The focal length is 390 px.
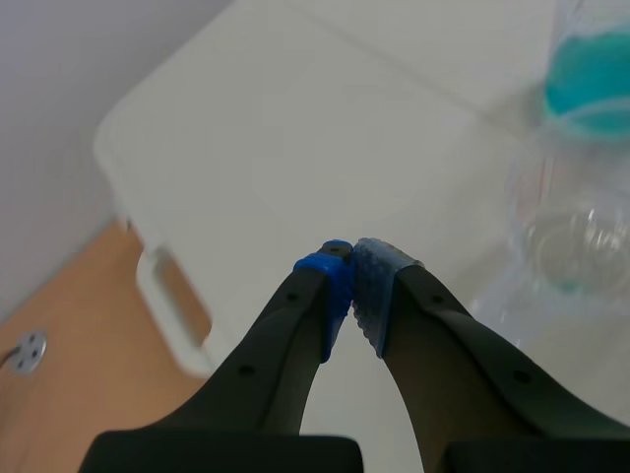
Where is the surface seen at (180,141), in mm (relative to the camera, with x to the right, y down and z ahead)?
(-138, -103, 387)

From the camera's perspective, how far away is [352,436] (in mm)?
228

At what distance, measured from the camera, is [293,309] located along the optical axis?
0.287 feet

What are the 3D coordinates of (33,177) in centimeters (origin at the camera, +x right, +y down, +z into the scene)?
(-41.7, -9.7, 56.1)

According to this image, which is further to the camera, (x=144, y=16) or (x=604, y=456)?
(x=144, y=16)

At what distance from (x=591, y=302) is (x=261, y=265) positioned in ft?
0.709

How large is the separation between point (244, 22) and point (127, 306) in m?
0.435

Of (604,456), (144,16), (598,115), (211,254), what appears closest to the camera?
(604,456)

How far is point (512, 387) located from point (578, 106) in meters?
0.262

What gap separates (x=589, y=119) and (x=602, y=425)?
0.862 ft

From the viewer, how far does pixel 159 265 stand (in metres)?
0.337

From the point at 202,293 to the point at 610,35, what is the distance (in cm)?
34.4

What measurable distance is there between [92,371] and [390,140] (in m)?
0.539

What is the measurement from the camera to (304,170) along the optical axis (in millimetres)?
325

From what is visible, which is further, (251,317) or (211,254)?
(211,254)

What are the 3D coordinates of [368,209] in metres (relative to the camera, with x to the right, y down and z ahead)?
(0.038, -0.026, 0.292)

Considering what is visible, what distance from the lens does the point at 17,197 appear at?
0.563 metres

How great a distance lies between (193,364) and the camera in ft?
0.952

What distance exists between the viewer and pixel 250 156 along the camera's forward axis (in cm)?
35.0

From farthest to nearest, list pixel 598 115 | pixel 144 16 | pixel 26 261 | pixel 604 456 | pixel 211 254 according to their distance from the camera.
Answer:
pixel 26 261 > pixel 144 16 > pixel 211 254 > pixel 598 115 > pixel 604 456

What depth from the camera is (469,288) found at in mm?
246

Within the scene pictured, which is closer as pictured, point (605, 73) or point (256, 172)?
point (605, 73)

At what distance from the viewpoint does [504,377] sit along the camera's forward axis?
6.5 cm
